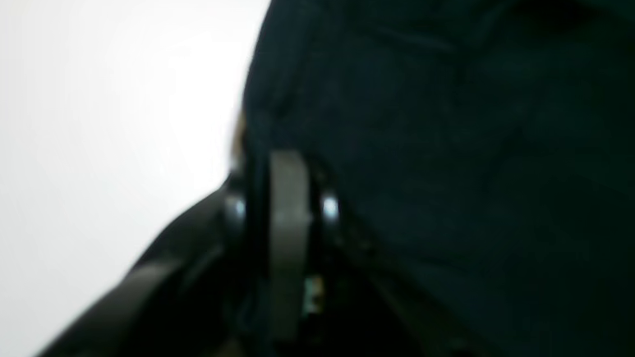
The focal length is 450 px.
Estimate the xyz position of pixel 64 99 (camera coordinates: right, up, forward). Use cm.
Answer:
(-7.3, 2.3, 12.4)

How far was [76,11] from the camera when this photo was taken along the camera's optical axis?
13.0 cm

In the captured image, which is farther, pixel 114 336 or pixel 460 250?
pixel 460 250

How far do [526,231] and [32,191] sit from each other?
0.153 metres

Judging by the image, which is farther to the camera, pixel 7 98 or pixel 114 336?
pixel 7 98

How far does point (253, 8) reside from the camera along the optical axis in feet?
0.471

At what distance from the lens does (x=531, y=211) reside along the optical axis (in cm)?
15.7

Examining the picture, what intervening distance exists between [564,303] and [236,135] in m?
0.122

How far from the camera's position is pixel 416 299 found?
0.076 m

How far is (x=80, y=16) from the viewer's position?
5.12 inches

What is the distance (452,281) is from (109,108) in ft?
0.390

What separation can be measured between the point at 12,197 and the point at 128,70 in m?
0.049

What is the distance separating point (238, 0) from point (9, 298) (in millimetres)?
110

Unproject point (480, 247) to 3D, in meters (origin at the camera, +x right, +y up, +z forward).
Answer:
(0.052, -0.023, 0.151)

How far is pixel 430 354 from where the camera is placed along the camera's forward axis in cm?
6.3

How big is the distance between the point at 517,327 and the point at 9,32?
0.602ft

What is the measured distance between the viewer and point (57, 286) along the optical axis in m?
0.112

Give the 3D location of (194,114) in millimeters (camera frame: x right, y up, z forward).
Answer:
(-37, 19, 132)

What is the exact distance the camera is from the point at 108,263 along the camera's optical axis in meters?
0.117

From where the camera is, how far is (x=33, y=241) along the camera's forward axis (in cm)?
11.3
